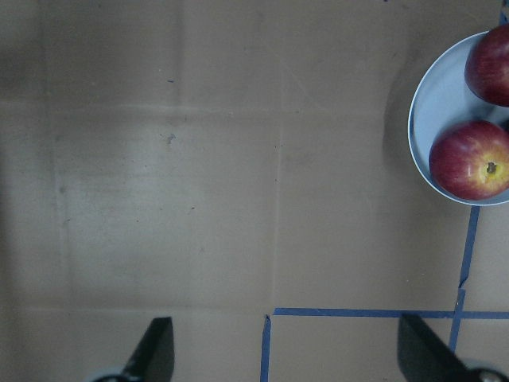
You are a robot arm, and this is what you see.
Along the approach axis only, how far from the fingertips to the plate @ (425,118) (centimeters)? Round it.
25 centimeters.
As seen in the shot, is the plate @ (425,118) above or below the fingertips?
Above.
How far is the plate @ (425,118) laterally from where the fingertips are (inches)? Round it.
7 inches right.
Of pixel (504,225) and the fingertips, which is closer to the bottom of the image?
The fingertips.
